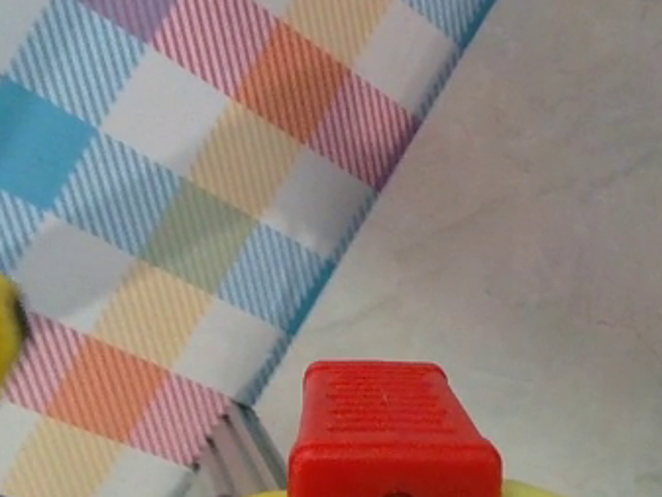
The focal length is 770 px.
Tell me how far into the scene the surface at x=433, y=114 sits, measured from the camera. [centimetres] Somewhere near 74.0 centimetres.
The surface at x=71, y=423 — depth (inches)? Approximately 29.7 inches.
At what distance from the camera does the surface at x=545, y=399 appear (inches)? 17.7 inches from the camera.
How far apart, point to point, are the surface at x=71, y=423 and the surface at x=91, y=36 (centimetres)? Around 36.3 centimetres.
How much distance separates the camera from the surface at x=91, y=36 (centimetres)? Estimated at 67.7 centimetres.
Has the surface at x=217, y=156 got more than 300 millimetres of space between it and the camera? yes
